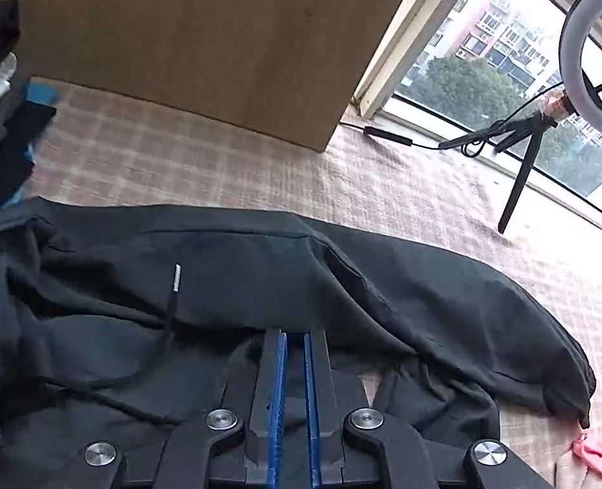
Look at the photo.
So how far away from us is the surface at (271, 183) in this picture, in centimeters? Maybe 40.2 centimeters.
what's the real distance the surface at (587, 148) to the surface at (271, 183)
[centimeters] My estimate is 67.1 centimeters.
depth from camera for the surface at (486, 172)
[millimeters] The depth is 621 millimeters.
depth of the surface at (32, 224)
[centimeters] Around 21.6 centimeters.
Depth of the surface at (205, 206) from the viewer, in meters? 0.355 meters from the camera.
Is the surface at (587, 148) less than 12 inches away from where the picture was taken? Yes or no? No.
